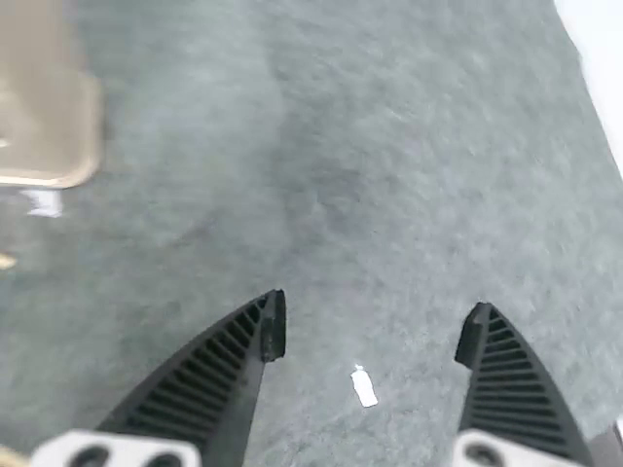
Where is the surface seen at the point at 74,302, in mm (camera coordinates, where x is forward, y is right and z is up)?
(229, -128, -35)

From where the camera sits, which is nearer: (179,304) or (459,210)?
(179,304)

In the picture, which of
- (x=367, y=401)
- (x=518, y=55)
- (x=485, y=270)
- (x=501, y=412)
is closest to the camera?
(x=501, y=412)

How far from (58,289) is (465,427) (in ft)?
0.714

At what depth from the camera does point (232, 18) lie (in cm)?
28.8

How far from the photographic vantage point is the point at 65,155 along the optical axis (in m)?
0.219

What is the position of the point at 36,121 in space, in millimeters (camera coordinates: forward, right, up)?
(172, -112, 44)

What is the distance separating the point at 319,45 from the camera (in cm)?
30.8

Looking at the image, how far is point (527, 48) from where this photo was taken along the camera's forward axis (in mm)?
380

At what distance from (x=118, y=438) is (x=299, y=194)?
0.218 meters

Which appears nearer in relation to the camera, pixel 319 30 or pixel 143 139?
pixel 143 139

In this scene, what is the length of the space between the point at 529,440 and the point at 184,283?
0.675 feet

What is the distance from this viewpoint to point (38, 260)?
226mm

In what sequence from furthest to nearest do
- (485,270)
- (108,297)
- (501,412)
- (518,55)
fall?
1. (518,55)
2. (485,270)
3. (108,297)
4. (501,412)

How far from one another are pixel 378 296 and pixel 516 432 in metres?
0.209

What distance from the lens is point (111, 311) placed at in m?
0.234

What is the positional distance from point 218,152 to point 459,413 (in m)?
0.232

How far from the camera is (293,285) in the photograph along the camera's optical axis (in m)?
0.271

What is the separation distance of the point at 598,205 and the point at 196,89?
33.7 cm

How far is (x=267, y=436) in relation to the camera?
0.250 m

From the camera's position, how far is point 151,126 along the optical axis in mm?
258

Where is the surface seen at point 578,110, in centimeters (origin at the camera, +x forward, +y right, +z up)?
(38.9, 22.7, 10.9)
